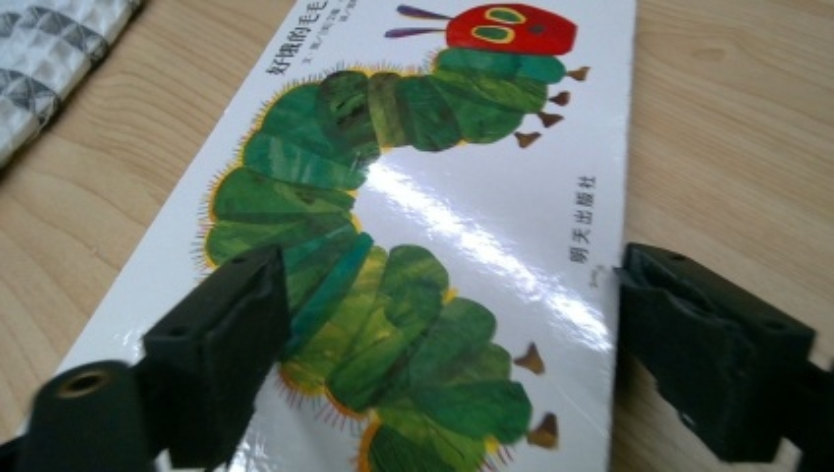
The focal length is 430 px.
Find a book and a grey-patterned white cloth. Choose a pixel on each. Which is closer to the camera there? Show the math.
Book: at (412, 152), depth ≈ 12.1 cm
Grey-patterned white cloth: at (59, 34), depth ≈ 19.4 cm
Comparison: 12.1 < 19.4
Closer: book
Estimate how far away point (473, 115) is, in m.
0.127
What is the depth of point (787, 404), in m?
0.059
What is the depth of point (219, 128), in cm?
14.5
